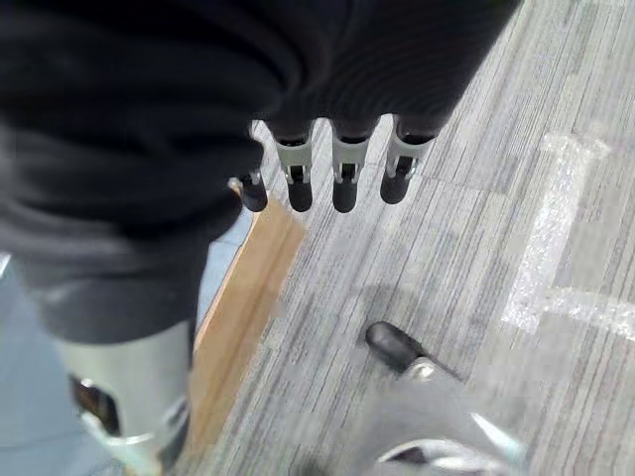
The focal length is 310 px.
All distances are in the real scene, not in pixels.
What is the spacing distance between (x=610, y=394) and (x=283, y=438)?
0.559 m

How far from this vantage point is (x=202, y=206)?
64mm

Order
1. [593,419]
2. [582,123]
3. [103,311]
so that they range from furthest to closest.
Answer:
[582,123], [593,419], [103,311]

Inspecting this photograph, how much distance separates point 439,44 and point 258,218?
0.510 m

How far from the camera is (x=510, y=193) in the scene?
1.984ft

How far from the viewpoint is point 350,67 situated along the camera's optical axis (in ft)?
0.241

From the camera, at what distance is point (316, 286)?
0.674 metres

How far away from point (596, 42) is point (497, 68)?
19.2 centimetres

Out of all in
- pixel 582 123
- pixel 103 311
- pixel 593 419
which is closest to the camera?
pixel 103 311

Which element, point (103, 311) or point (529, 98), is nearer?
point (103, 311)

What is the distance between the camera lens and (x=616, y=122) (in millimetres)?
577

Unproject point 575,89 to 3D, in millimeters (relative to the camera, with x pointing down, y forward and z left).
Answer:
(-327, 618, -546)

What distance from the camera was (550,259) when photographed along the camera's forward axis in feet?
1.841

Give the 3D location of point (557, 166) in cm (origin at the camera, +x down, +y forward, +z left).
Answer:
(-16.6, 59.3, -48.3)

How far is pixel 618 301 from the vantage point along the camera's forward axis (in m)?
0.513

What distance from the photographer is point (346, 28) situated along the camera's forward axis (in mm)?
61

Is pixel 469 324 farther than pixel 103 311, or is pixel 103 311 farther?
pixel 469 324

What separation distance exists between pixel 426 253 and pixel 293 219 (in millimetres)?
281

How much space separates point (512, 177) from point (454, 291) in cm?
25.2

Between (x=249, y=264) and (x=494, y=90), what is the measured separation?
2.079 feet

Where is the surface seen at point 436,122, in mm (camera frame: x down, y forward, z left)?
(-43, 103, -44)

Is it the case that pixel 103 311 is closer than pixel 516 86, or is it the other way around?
pixel 103 311

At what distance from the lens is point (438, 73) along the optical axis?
0.078 metres
